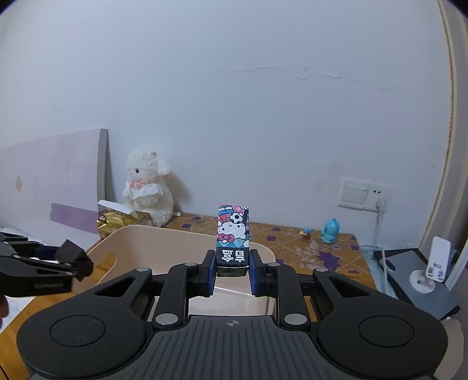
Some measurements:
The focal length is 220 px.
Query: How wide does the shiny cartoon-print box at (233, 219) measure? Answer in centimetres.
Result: I'd put it at 2.0 cm.
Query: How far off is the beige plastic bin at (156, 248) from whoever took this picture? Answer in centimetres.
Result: Depth: 41.2 cm.
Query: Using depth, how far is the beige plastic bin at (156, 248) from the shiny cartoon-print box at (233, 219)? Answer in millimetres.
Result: About 314 mm apart.
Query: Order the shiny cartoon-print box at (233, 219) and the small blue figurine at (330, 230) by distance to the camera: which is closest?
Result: The shiny cartoon-print box is closer.
